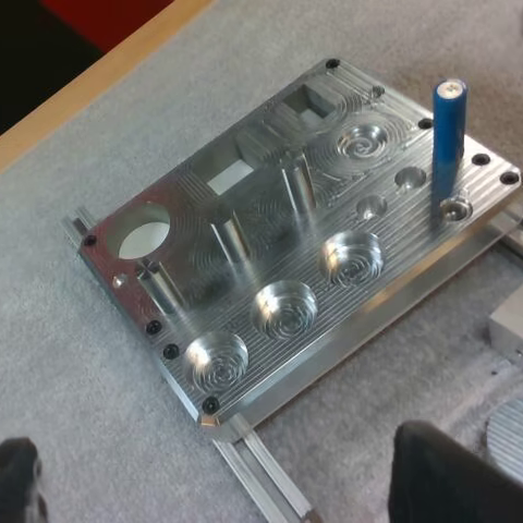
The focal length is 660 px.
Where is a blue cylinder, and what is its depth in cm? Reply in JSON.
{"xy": [451, 92], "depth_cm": 38.0}
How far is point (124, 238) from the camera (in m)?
0.491
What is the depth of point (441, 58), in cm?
54.2
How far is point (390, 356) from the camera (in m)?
0.422
